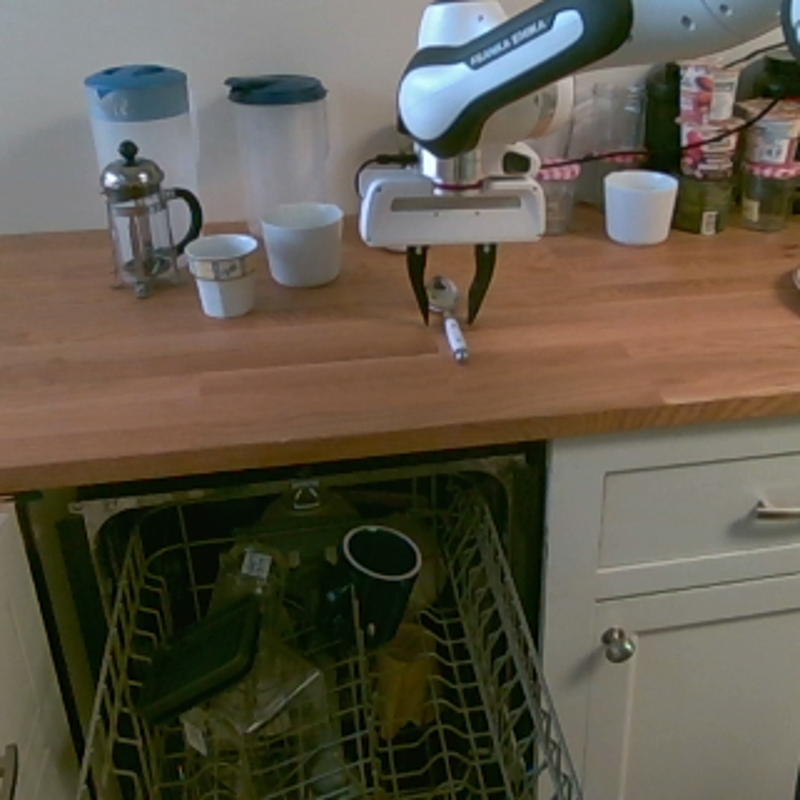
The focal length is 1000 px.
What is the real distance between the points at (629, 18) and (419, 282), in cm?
42.3
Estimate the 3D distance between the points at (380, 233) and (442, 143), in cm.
19.6
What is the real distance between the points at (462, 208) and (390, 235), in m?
0.082
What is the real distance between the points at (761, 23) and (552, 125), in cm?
26.0
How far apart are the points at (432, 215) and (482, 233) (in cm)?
5.9
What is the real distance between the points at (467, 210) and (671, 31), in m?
0.358
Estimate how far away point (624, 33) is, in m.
0.759
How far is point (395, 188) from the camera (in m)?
1.038
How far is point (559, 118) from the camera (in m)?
0.950
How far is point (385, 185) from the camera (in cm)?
103.6
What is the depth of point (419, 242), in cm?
107.0
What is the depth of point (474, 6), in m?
0.959
